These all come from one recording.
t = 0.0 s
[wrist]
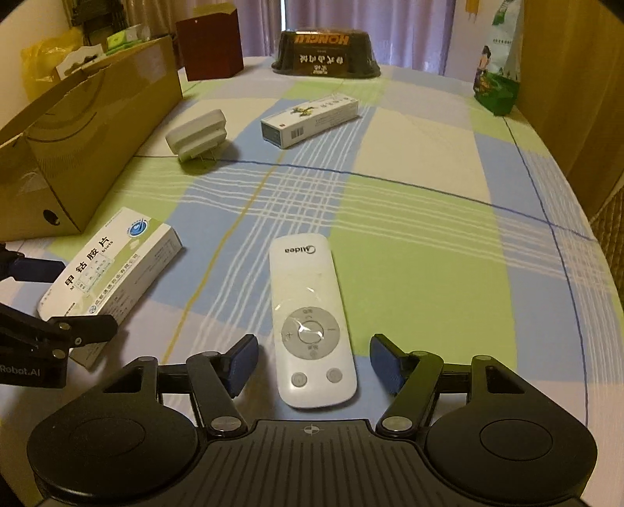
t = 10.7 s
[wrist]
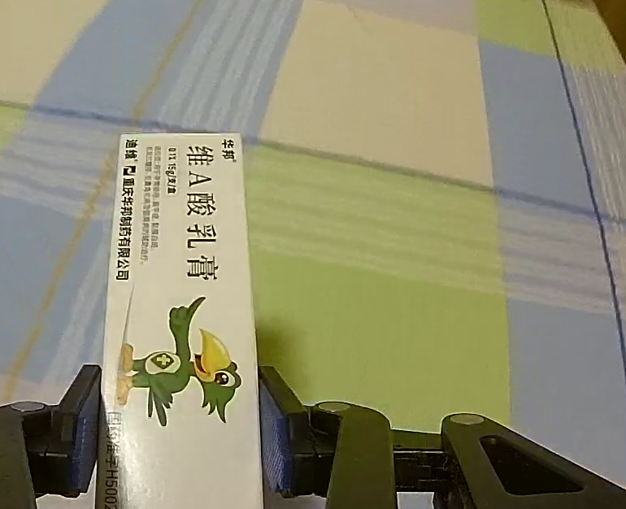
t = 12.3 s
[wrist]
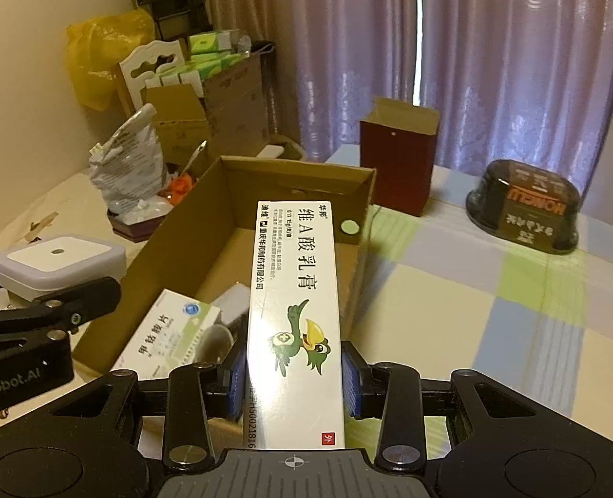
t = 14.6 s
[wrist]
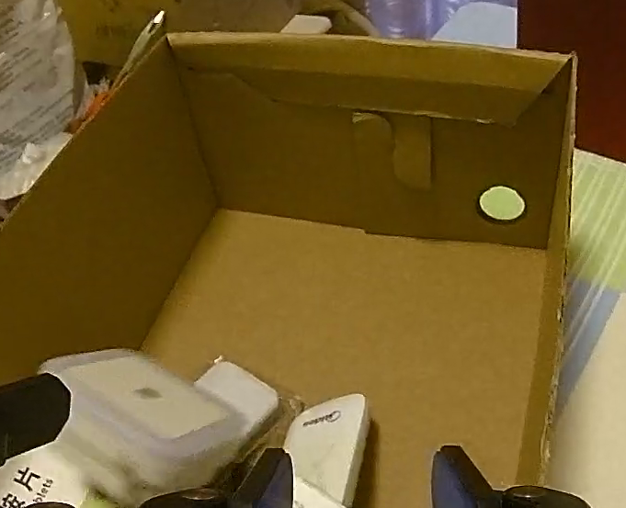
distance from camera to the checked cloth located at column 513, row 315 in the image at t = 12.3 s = 41.5 cm
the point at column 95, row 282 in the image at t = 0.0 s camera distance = 16.6 cm
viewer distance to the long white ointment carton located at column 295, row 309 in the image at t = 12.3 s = 13.7 cm
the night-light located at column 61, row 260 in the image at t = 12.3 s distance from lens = 14.9 cm
